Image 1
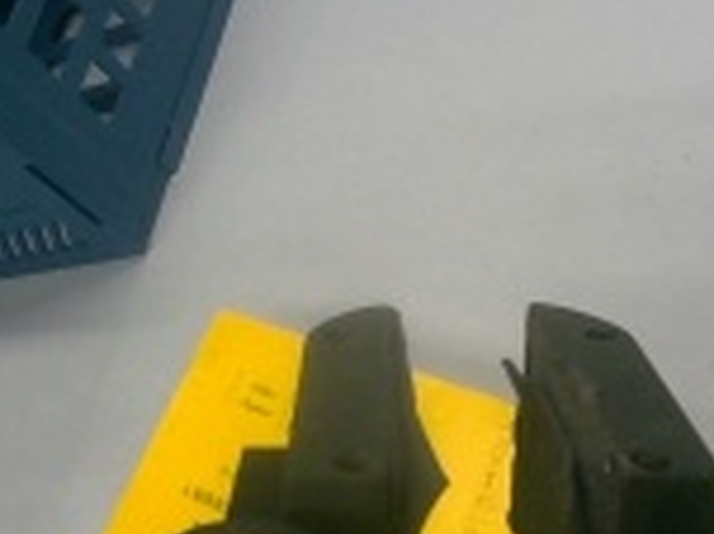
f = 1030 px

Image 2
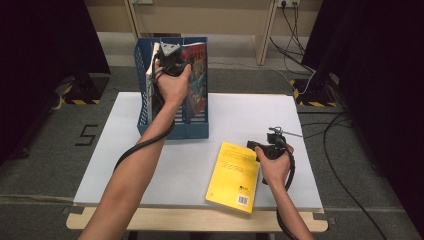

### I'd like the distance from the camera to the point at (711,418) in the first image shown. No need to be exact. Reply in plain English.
I'd estimate 17 centimetres.

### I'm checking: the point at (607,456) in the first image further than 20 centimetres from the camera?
nope

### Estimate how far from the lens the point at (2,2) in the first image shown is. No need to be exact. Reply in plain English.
I'd estimate 24 centimetres.

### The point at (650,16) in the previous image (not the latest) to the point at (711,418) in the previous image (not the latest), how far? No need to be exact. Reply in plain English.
I'd say 10 centimetres.

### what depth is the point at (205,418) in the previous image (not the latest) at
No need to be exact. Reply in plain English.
Looks like 20 centimetres.

